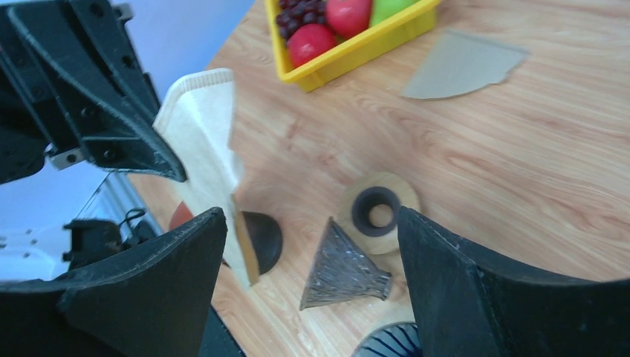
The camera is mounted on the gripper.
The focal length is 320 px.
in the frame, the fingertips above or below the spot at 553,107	below
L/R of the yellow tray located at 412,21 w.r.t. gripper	right
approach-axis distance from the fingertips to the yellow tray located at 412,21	35.7 centimeters
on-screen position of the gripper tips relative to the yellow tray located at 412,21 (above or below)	below
